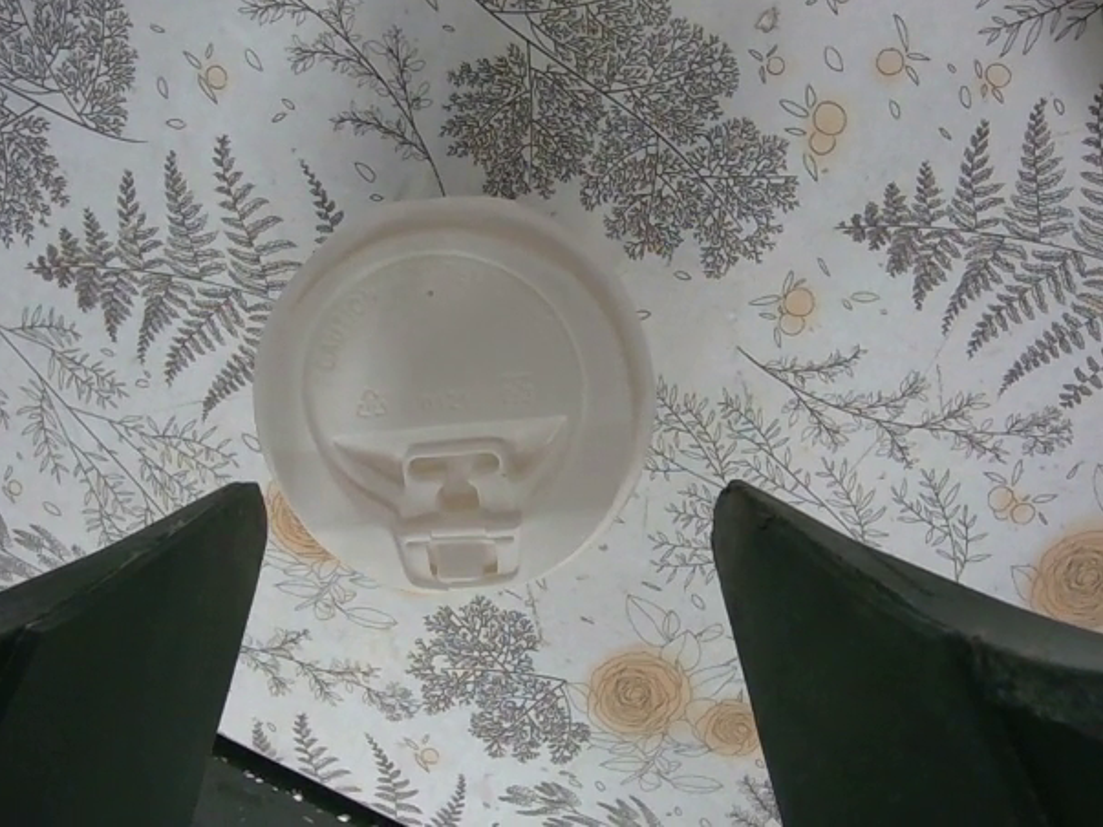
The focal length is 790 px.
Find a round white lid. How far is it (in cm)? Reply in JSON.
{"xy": [456, 370], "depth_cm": 16.4}
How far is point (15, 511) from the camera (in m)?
0.316
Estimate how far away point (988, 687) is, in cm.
6.7
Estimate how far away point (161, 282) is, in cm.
28.6
